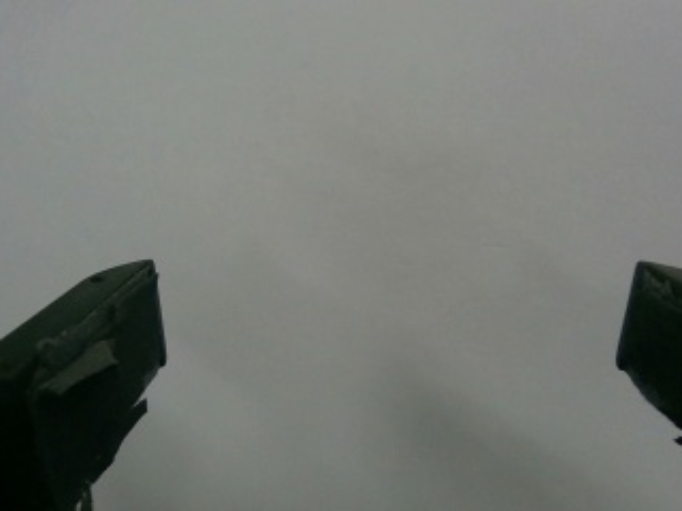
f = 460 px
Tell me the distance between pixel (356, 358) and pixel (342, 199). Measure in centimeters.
6.6 cm

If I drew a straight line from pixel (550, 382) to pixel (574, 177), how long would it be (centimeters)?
8.6 cm

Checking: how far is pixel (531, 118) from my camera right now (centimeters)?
20.3 cm

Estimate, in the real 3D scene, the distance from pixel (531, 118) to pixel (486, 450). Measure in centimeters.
14.1 cm

